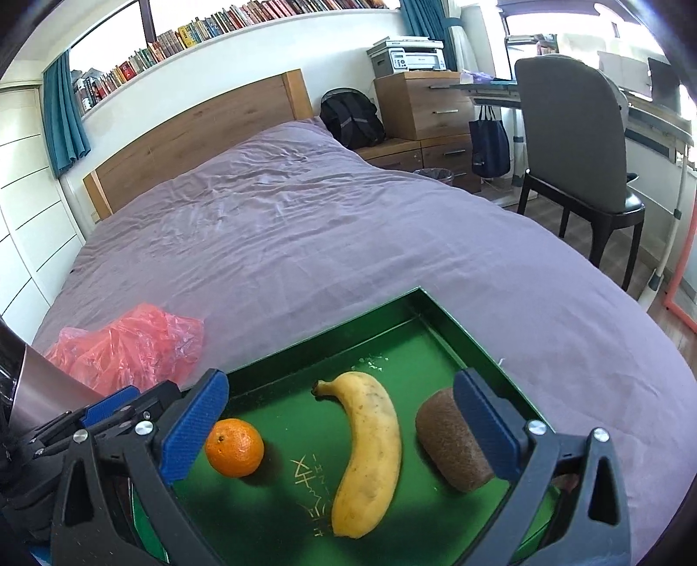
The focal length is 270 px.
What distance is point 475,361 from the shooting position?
0.175 meters

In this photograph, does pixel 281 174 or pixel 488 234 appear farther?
pixel 281 174

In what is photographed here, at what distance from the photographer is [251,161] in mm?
1021

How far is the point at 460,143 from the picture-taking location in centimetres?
134.0

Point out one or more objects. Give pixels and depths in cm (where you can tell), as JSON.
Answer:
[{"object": "backpack", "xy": [353, 118], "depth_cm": 128.3}, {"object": "brown kiwi", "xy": [444, 440], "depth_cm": 12.7}, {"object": "banana", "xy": [370, 453], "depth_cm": 13.3}, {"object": "green tray", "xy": [440, 314], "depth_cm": 20.6}, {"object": "grey chair", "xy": [571, 144]}]

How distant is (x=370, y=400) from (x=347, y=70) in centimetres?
183.8

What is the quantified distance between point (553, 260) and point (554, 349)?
0.459 feet

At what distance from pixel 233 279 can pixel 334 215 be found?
210 mm

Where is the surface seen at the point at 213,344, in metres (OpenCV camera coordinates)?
(-0.140, 0.058, 0.269)

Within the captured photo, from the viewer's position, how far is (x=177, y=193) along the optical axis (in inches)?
40.26

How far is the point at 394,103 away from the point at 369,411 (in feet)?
5.457

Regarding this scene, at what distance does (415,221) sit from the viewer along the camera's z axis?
14.65 inches

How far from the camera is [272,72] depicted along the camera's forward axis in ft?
3.793

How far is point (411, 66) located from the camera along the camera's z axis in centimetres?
110.7

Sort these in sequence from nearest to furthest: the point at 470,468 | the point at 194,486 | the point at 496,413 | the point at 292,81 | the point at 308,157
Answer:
the point at 496,413 < the point at 470,468 < the point at 194,486 < the point at 308,157 < the point at 292,81

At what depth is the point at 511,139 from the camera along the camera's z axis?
1182 mm

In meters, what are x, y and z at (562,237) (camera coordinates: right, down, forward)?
(1.160, -0.288, 1.018)

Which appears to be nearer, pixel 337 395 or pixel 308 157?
pixel 337 395
